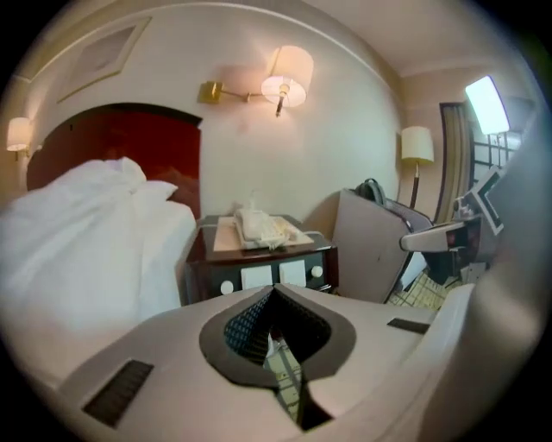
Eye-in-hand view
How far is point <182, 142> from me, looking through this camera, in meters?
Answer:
Estimated at 0.530 meters.
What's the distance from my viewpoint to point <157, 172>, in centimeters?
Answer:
Its depth is about 51.9 centimeters.
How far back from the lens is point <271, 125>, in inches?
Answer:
It's 26.5 inches away.
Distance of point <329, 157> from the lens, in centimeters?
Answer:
86.9 centimeters from the camera.
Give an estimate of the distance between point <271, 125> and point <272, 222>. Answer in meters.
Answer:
Looks like 0.582 meters.
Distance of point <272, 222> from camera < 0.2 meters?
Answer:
no
